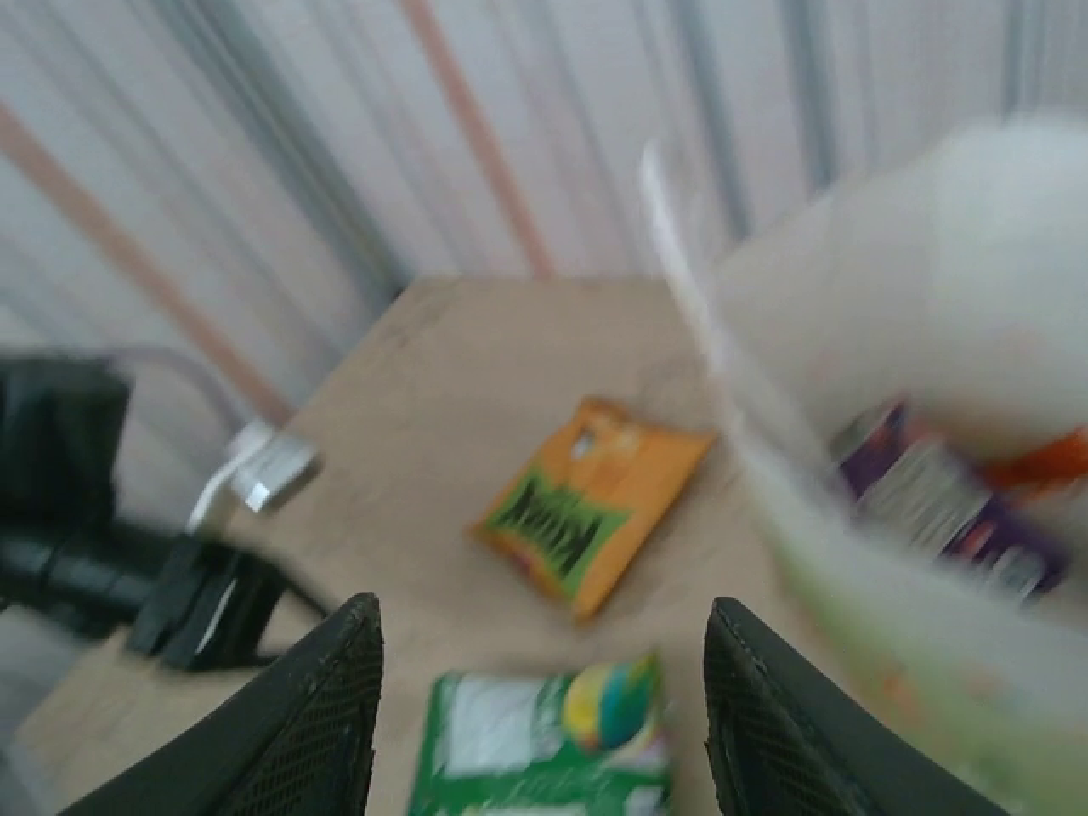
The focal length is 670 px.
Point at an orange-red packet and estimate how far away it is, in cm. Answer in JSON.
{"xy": [575, 517], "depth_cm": 51.3}
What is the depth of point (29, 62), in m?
0.664
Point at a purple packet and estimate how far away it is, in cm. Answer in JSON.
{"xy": [912, 485], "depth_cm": 33.5}
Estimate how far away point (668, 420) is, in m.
0.589
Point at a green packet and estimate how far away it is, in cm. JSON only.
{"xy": [561, 743], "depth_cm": 36.6}
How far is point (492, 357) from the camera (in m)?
0.770
